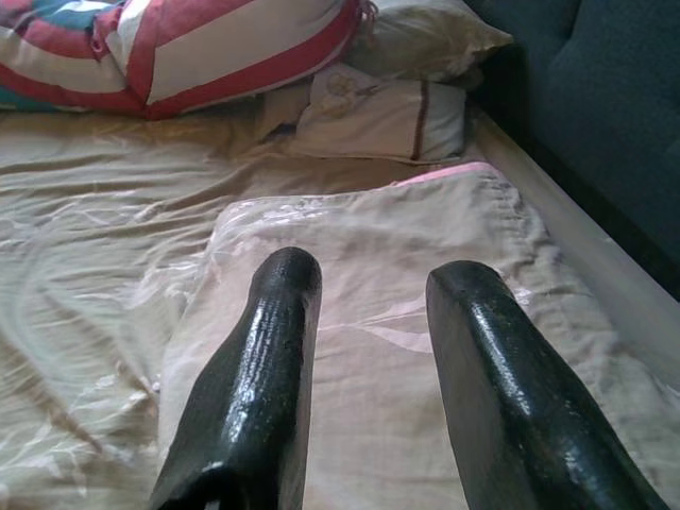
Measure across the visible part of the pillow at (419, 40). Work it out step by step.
Real size ≈ 26.8 cm
Edges: (355, 40), (511, 40)
Size in the image = 511 − 355 = 156 px
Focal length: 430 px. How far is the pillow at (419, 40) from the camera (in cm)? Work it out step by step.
Distance from the camera = focal length × real size ÷ size in the image = 430 × 26.8 ÷ 156 = 73.9 cm
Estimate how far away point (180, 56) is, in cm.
67.7
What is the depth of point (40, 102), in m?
0.789
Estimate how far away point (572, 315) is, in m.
0.335
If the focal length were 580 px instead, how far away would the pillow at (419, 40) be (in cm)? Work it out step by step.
Distance from the camera = focal length × real size ÷ size in the image = 580 × 26.8 ÷ 156 = 99.6 cm
